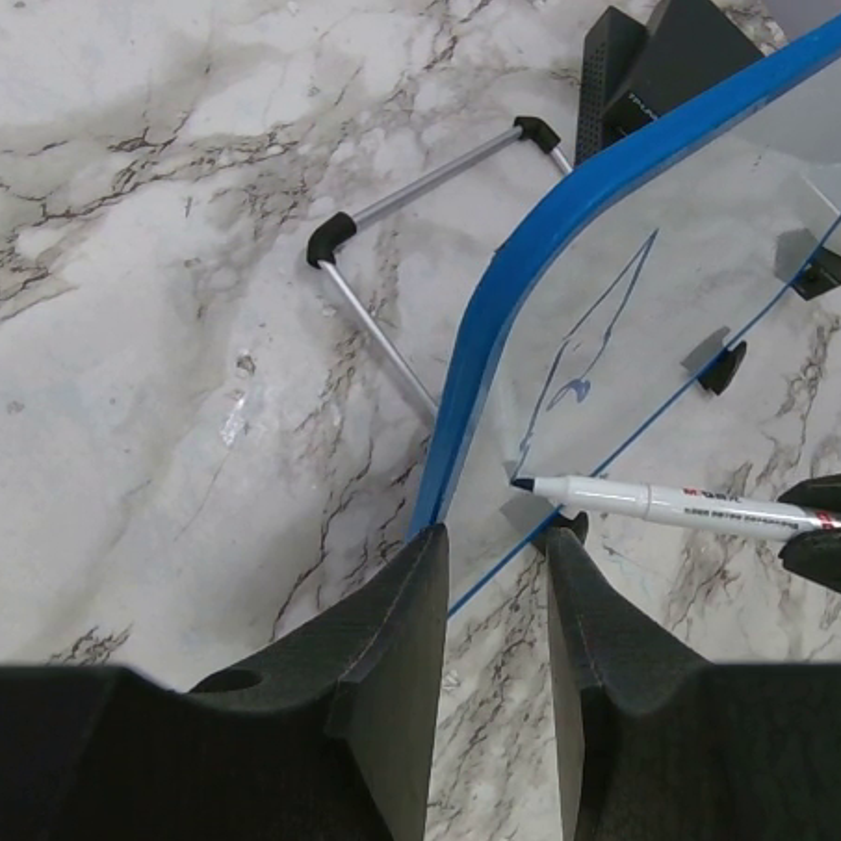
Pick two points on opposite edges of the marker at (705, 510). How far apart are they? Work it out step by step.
Physical size ≈ 8.3 cm
Edge pixels: (511, 480), (829, 529)
Size in pixels = √((829 − 511)² + (529 − 480)²) = 322 px
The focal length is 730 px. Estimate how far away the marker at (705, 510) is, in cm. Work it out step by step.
Distance from the camera = focal length × physical size ÷ size in pixels = 730 × 8.3 ÷ 322 = 18.8 cm
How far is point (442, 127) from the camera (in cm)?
34.4
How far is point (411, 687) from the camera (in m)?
0.102
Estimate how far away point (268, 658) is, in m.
0.083
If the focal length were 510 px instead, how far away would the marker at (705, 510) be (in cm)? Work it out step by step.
Distance from the camera = focal length × physical size ÷ size in pixels = 510 × 8.3 ÷ 322 = 13.1 cm
